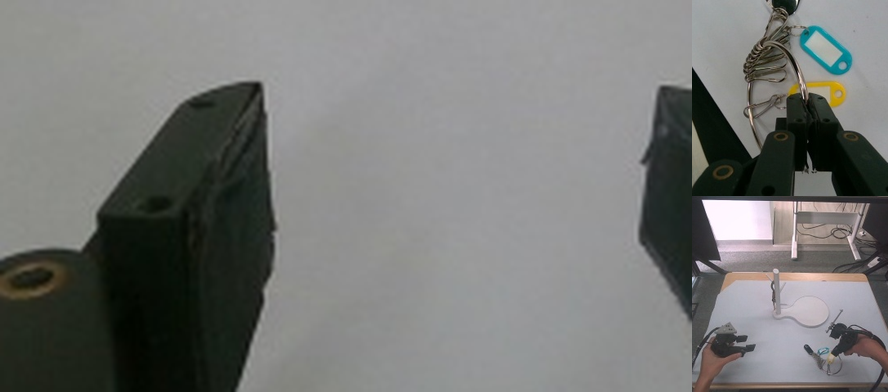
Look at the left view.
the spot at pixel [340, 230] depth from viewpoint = 18.1 centimeters
